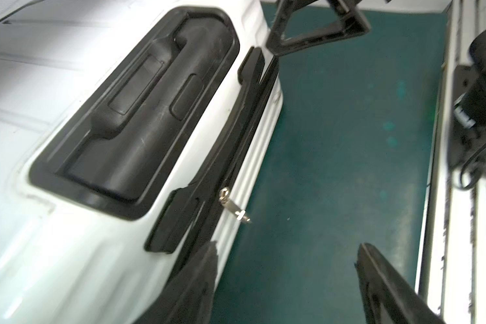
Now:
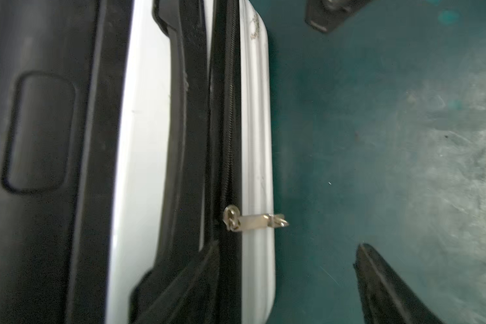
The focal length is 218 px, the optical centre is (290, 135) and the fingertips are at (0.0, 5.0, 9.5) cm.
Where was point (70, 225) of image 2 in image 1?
[175, 137]
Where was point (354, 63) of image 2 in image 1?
[331, 145]
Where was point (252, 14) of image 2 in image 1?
[278, 90]
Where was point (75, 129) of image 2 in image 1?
[193, 101]
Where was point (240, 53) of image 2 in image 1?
[265, 107]
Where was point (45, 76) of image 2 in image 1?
[198, 77]
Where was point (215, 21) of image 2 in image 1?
[260, 86]
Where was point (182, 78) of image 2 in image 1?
[241, 104]
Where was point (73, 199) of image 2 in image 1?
[180, 128]
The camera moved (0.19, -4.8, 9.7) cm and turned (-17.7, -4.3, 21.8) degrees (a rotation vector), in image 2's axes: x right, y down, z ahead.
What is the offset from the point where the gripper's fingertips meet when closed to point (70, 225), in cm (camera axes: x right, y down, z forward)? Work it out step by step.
In image 1: (175, 137)
Lens distortion: small
Corrected for the turn = (175, 137) rotated by (17.7, 4.3, -21.8) degrees = (190, 110)
Shift in x = 190 − 70 = 120 px
Pixels from centre = 190 − 290 = -100 px
Depth = (focal length × move right − pixels from centre × move ahead) ÷ shift = (218 × 0.19 − (-100) × 9.7) ÷ 120 = (41.42 − (-970)) ÷ 120 = 1011.42 ÷ 120 = 8.4 cm
Right of the camera ≈ -8.5 cm
Down from the camera ≈ 3.3 cm
From the fingertips = (right, down, depth) − fingertips = (-8.5, 3.3, 8.4) − (0.0, 5.0, 9.5) = (-8.5, -1.7, -1.1) cm
Between the fingers? no
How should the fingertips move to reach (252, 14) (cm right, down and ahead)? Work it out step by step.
In image 1: (278, 90)
Lens distortion: small, but non-square pixels can throw off triangulation
Depth ≈ 22.1 cm
Right of the camera ≈ -3.8 cm
Down from the camera ≈ -11.4 cm
From the fingertips = (right, down, depth) − fingertips = (-3.8, -11.4, 22.1) − (0.0, 5.0, 9.5) = (-3.8, -16.4, 12.6) cm
Between the fingers? no
